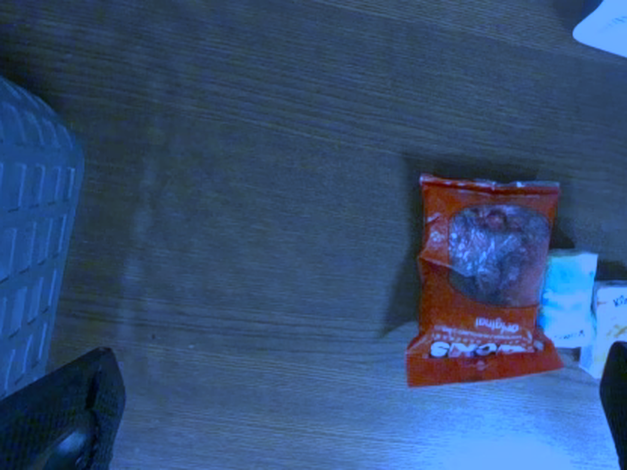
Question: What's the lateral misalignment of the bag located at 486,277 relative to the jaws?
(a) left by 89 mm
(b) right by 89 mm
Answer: (b)

